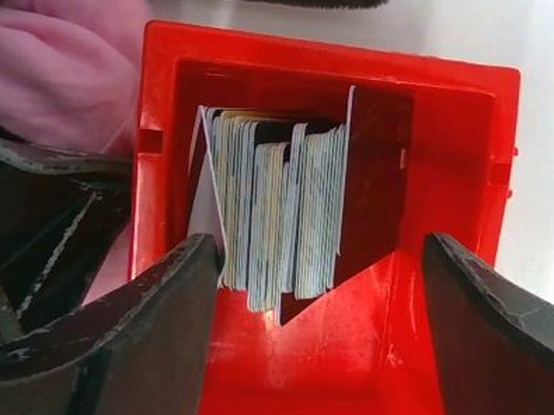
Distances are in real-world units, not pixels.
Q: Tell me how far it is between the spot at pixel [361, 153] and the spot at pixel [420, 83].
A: roughly 32 mm
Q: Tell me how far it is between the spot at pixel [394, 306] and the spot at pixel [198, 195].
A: roughly 129 mm
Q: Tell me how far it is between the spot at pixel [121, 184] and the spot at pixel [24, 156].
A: roughly 54 mm
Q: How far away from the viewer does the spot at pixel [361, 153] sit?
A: roughly 205 mm
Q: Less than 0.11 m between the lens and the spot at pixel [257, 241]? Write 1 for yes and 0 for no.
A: 0
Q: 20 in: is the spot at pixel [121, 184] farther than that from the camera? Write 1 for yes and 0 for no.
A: 0
